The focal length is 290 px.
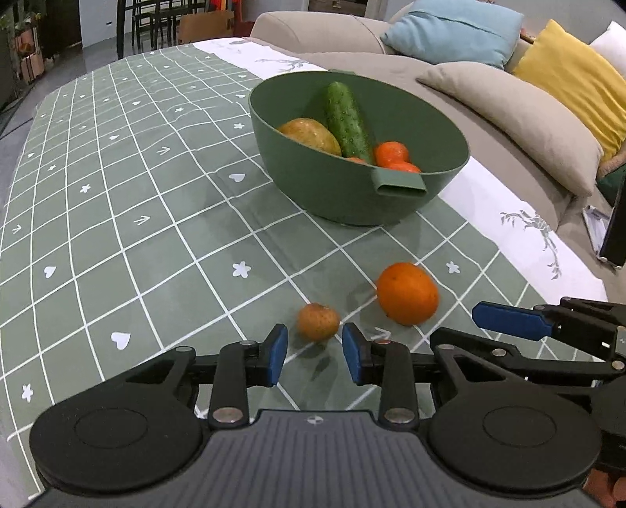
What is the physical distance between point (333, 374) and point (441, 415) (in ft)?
0.390

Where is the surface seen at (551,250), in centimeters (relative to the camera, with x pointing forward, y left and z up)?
(28.0, -30.0, 1.4)

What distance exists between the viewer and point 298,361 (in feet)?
0.559

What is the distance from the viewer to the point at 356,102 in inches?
10.79

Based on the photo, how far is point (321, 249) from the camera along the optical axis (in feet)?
0.735

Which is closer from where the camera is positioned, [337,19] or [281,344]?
[281,344]

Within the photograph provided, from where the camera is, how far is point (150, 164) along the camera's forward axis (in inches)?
10.28

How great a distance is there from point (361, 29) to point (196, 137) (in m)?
0.838

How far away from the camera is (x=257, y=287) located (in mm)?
197

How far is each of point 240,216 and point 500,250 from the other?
25.7 cm

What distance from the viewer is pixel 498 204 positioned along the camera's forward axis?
311 millimetres

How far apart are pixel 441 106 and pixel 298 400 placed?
0.565 m

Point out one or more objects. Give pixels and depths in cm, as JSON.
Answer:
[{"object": "beige sofa", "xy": [489, 102], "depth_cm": 43.0}, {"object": "green bowl", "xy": [351, 195], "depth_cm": 18.7}, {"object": "yellowish fruit", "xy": [310, 134], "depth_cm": 22.2}, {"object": "small brownish fruit", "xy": [318, 321], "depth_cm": 16.2}, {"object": "green checked cloth", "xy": [117, 195], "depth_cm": 23.0}, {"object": "cucumber", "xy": [348, 119], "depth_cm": 25.7}]

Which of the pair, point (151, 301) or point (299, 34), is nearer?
point (151, 301)

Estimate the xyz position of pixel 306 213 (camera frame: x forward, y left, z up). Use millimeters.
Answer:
(244, 7, 41)

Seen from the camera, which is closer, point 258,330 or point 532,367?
point 532,367

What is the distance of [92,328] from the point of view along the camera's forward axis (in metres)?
0.156

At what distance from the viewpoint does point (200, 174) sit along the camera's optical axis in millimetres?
257
